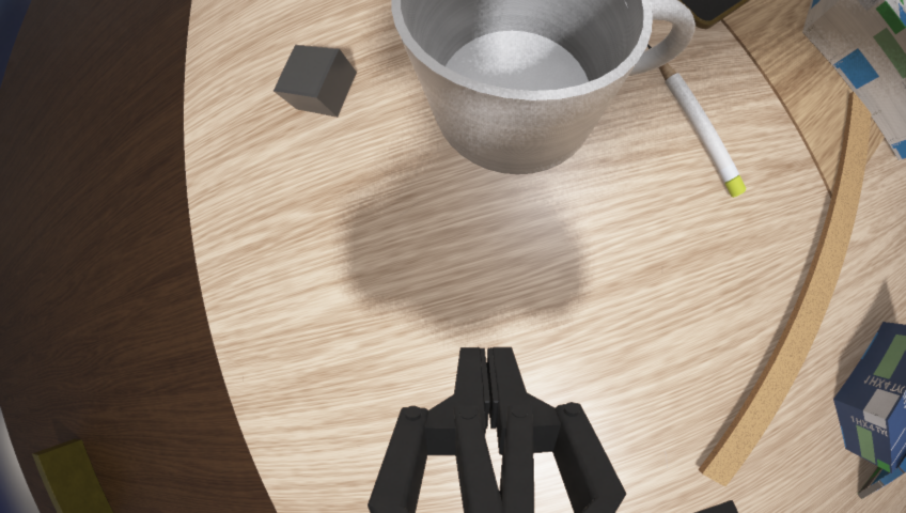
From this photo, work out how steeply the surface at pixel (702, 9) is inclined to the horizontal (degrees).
~0 deg
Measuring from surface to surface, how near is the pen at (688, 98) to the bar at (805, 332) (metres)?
~0.071 metres
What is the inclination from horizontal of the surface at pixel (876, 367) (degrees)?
~90 deg
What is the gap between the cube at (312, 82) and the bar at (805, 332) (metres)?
~0.278 metres
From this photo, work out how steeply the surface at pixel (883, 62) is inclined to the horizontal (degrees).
~90 deg
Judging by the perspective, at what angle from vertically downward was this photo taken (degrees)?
~7 deg
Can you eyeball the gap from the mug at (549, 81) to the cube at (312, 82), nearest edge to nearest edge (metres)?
~0.046 metres
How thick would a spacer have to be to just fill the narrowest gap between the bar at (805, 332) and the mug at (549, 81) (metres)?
~0.146 metres
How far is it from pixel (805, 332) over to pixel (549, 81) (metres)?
~0.206 metres
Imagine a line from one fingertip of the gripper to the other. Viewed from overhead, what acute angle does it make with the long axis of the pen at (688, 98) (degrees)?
~62 deg
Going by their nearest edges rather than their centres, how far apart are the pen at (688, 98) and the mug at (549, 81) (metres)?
~0.021 metres
